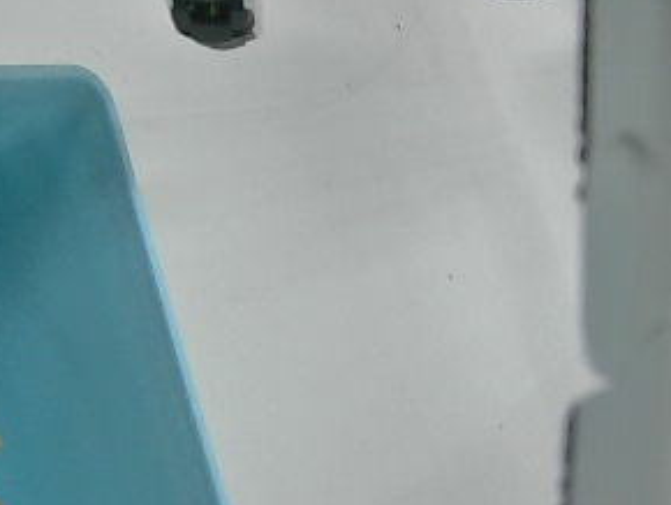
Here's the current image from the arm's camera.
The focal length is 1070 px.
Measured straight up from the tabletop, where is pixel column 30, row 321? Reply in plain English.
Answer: Measured up from the tabletop, pixel column 30, row 321 is at 70 millimetres.
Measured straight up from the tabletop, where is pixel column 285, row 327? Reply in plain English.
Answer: Measured up from the tabletop, pixel column 285, row 327 is at 0 millimetres.
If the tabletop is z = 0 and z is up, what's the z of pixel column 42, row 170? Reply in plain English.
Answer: Pixel column 42, row 170 is 94 millimetres above the tabletop.
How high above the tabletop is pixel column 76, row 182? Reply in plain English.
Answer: Pixel column 76, row 182 is 108 millimetres above the tabletop.
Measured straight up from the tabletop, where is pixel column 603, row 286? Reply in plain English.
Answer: Pixel column 603, row 286 is 311 millimetres above the tabletop.
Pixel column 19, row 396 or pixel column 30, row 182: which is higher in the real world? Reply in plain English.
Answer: The one that's higher is pixel column 30, row 182.
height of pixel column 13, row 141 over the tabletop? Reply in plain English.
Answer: Measured up from the tabletop, pixel column 13, row 141 is at 85 millimetres.
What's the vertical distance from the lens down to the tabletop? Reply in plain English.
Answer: The camera is 336 millimetres above the tabletop.
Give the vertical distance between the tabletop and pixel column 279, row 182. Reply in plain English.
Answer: Measured up from the tabletop, pixel column 279, row 182 is at 0 millimetres.
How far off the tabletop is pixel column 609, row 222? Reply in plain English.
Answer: Relative to the tabletop, the height of pixel column 609, row 222 is 312 millimetres.
